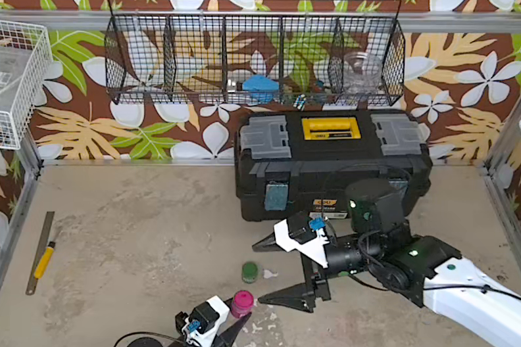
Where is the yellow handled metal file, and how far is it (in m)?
(47, 249), 1.056 m
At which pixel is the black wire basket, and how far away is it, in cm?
(227, 51), 99.1 cm
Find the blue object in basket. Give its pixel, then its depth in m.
(264, 89), 0.959 m
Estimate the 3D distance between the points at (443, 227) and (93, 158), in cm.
89.2
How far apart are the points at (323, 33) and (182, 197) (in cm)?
49.2
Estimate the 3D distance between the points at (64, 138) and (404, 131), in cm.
82.3
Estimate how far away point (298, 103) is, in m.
0.958
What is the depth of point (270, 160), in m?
0.992
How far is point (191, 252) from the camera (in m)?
1.062
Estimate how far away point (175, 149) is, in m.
1.251
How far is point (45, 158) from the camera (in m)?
1.264
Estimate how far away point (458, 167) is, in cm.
126.3
